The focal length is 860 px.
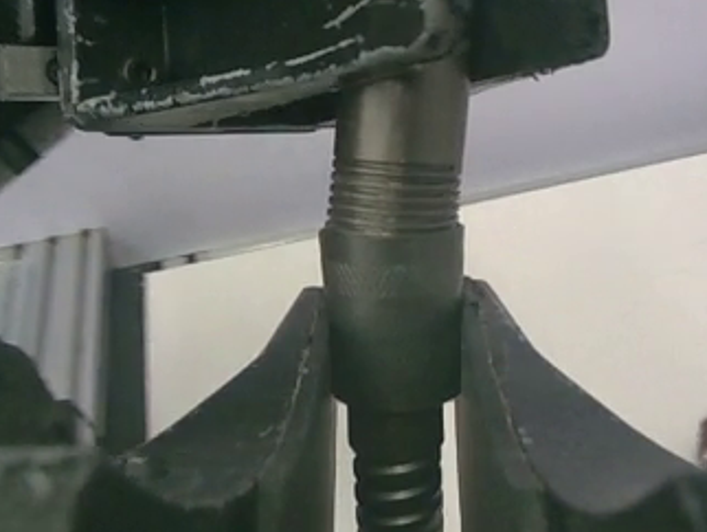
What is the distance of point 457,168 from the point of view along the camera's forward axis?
12.3 cm

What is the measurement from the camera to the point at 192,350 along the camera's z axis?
68.0cm

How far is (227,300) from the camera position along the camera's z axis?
72.0 cm

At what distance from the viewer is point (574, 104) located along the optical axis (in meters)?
0.829

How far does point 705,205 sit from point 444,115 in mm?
688

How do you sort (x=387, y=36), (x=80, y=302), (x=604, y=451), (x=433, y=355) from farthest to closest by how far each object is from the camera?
(x=80, y=302) → (x=433, y=355) → (x=387, y=36) → (x=604, y=451)

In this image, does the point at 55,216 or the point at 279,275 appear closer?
the point at 279,275

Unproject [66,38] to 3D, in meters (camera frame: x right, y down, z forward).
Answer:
(-0.048, -0.038, 0.144)

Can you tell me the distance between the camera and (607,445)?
0.266ft

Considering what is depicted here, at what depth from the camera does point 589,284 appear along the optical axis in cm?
68.0

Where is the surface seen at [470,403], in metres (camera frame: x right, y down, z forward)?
(0.016, 0.019, 0.119)

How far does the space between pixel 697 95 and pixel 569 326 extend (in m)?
0.354

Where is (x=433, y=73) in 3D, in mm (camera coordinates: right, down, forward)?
(11, -27, 117)

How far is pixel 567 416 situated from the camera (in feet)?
0.292

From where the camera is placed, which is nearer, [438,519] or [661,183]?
[438,519]

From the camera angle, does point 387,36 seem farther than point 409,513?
No

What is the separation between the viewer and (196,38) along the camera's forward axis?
0.141m

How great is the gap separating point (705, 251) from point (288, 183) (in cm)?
38.4

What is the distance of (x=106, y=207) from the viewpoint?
80.7cm

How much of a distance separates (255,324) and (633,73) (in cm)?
44.2

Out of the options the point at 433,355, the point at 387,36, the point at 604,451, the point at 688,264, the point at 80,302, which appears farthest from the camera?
the point at 80,302

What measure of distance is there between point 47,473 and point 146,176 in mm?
781

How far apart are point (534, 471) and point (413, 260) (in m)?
0.051
